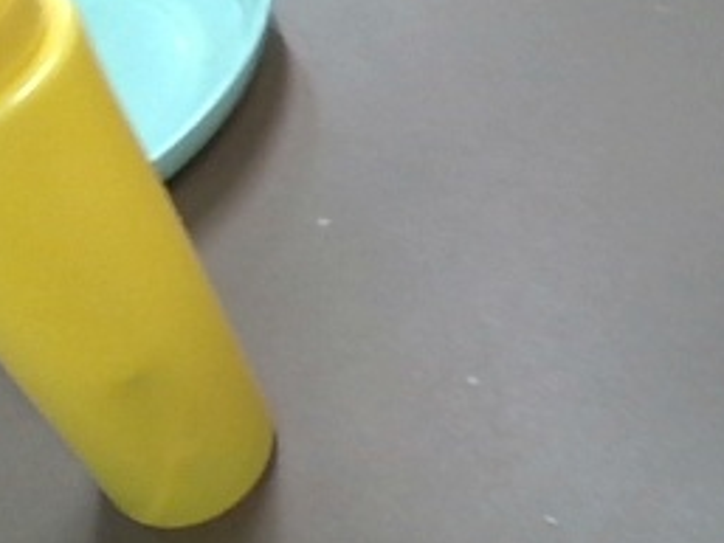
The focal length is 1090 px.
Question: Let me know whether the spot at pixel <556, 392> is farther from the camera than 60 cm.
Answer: No

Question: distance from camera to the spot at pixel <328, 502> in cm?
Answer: Estimated at 27 cm.

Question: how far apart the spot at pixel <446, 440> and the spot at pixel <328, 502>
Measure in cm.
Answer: It comes to 3 cm.

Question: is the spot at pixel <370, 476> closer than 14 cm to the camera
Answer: No

